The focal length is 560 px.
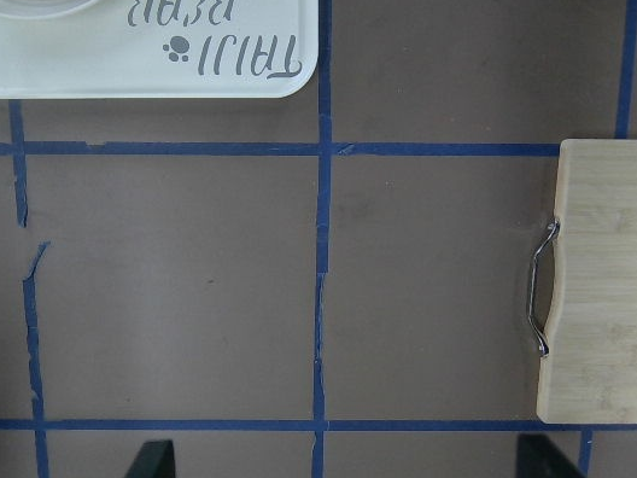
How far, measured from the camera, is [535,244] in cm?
46.6

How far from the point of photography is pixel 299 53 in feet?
1.421

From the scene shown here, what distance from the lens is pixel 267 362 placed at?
18.79 inches

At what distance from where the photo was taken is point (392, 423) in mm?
491

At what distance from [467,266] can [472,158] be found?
0.089 metres

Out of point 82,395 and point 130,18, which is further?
point 82,395

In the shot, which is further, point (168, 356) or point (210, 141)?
point (168, 356)

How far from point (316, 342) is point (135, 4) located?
0.305m

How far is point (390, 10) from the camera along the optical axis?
1.417 ft

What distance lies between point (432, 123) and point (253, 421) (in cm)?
29.4

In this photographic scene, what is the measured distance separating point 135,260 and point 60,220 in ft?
0.220

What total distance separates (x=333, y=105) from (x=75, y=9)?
0.688ft

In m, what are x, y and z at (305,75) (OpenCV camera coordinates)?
(-0.010, -0.126, 0.431)

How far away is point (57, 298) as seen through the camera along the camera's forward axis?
0.458 metres

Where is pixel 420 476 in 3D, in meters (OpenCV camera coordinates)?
(0.091, 0.212, 0.500)

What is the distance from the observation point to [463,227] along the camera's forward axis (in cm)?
46.2

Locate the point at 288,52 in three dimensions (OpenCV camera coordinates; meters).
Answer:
(-0.023, -0.145, 0.433)

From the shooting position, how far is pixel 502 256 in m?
0.467

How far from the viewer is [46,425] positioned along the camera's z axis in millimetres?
480

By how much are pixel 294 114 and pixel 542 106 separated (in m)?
0.196

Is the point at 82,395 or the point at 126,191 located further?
the point at 82,395
